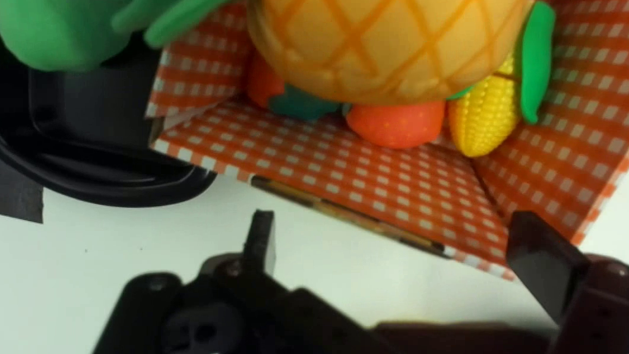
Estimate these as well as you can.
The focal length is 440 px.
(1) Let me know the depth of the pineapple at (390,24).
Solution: 13.7 cm
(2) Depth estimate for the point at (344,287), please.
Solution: 30.6 cm
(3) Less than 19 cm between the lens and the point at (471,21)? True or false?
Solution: true
